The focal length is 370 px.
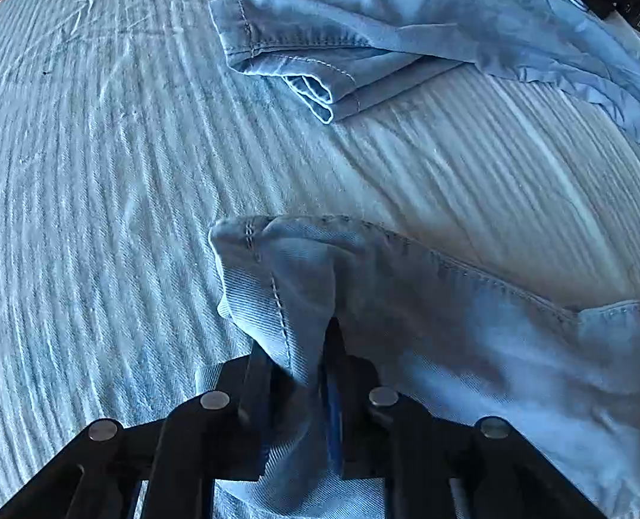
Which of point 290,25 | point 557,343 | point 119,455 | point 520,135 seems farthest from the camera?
point 520,135

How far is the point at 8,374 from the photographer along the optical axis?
0.359 ft

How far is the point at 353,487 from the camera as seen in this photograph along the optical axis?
10.1 cm

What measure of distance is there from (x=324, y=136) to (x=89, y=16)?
21.6cm

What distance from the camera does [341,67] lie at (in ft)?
0.509

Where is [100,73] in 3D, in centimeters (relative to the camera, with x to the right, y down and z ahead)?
(-13.0, -11.0, 16.9)

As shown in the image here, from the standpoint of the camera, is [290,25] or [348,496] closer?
[348,496]

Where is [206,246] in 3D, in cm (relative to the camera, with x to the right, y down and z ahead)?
(-4.5, -0.5, 14.1)

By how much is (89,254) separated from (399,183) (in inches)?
5.52

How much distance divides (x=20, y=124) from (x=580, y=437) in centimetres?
33.6

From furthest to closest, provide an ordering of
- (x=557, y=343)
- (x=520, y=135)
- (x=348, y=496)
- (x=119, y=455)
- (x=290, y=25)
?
(x=520, y=135) → (x=290, y=25) → (x=557, y=343) → (x=348, y=496) → (x=119, y=455)

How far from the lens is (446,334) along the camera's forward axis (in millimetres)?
133

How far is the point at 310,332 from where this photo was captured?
0.100 metres

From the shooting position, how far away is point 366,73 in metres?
0.160

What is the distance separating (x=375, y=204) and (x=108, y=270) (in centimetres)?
11.6

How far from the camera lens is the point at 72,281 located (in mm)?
128

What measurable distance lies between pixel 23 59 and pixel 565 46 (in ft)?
1.341

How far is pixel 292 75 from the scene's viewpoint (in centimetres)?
15.2

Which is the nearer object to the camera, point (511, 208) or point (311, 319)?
point (311, 319)

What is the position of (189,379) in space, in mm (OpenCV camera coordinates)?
(-47, 45, 123)

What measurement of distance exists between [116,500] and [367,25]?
8.34 inches

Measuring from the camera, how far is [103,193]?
5.65 inches
